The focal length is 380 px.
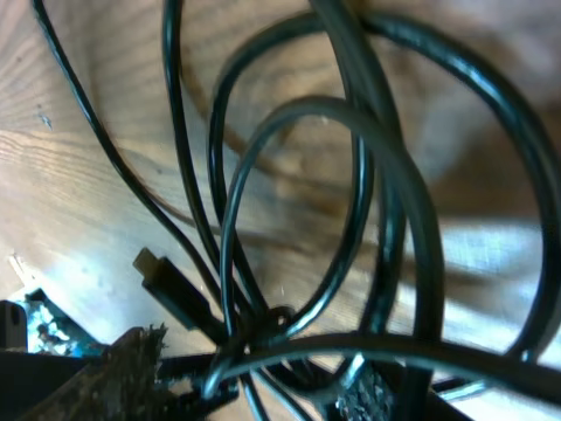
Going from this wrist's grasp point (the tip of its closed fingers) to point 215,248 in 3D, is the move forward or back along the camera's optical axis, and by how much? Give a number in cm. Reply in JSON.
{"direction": "forward", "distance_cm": 6.1}

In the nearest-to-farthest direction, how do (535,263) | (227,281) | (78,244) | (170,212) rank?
(535,263)
(227,281)
(170,212)
(78,244)

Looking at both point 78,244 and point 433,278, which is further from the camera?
point 78,244

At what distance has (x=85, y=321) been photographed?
0.595 meters

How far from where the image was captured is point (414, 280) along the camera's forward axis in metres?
0.116

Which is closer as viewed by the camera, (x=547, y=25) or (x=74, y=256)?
(x=547, y=25)

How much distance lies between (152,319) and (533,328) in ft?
0.980

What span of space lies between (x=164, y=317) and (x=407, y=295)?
0.233 m

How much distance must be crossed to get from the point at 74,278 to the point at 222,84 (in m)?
0.436

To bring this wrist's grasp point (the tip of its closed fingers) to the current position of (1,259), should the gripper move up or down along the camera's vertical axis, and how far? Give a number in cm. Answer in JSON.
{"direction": "down", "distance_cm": 6.4}

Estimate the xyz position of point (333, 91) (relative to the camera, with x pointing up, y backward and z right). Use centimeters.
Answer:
(3.0, -9.8, 1.3)

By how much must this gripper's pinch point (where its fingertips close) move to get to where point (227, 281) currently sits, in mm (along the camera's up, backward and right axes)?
(10, -34, -11)

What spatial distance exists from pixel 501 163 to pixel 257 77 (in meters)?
0.067

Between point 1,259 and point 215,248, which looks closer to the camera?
point 215,248

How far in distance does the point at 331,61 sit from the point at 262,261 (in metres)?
0.093

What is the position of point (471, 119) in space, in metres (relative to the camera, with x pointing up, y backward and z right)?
(0.019, -0.082, 0.040)

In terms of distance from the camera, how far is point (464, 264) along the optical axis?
0.340 feet

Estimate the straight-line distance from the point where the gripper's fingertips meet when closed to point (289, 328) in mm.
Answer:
34

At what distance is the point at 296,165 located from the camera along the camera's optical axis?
0.120m

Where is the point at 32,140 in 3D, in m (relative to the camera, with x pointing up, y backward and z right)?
(0.052, -0.269, -0.185)

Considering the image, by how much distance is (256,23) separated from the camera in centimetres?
10.0

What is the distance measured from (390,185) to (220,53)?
0.069 meters

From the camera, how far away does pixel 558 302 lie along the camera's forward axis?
8.7cm

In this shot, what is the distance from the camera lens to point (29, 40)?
184 mm

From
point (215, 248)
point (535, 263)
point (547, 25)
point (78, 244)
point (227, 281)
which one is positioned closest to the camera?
point (547, 25)

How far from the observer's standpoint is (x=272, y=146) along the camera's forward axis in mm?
122

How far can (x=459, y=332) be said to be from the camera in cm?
11.8
